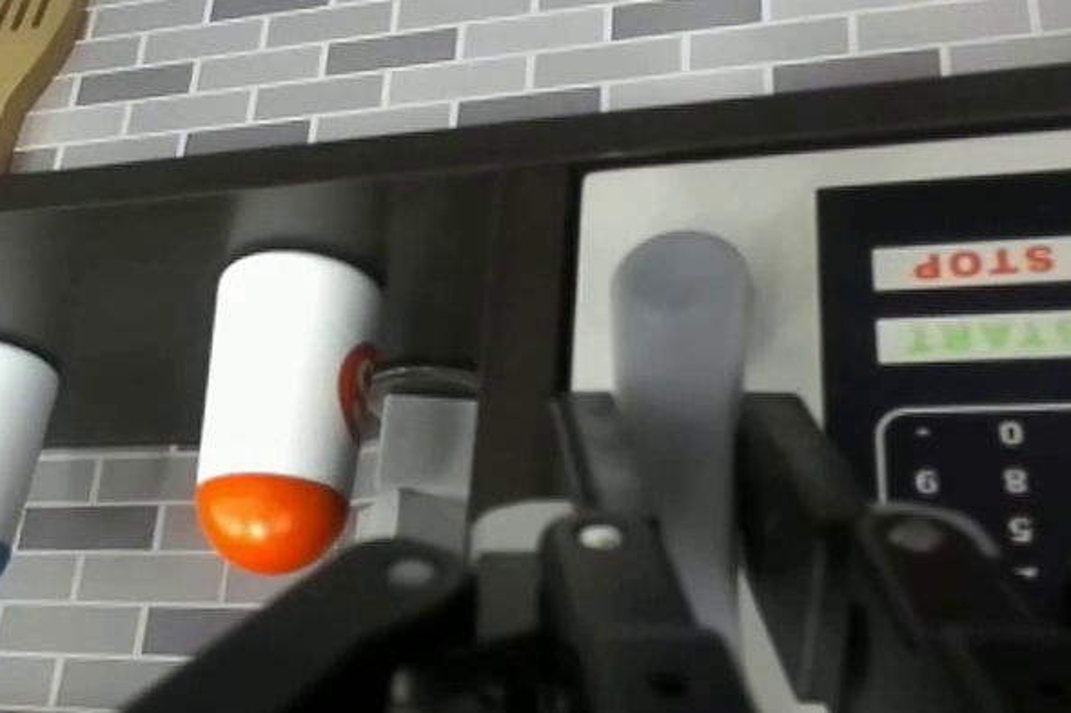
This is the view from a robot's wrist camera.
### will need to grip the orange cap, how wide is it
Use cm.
2.5 cm

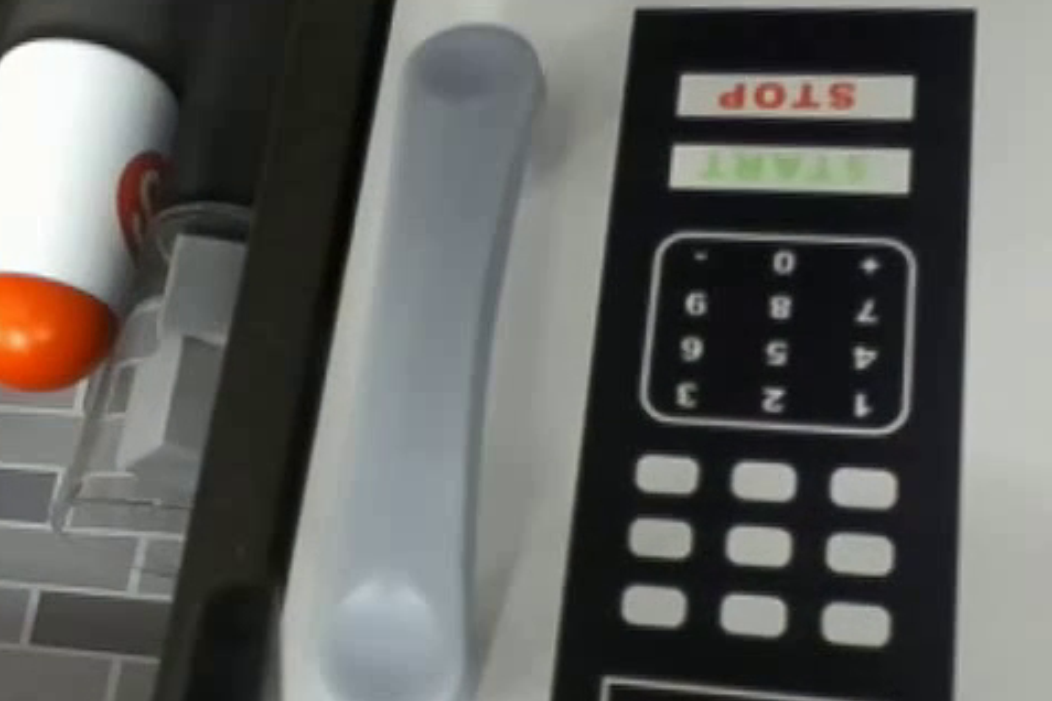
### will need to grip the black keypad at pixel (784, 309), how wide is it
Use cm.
3.4 cm

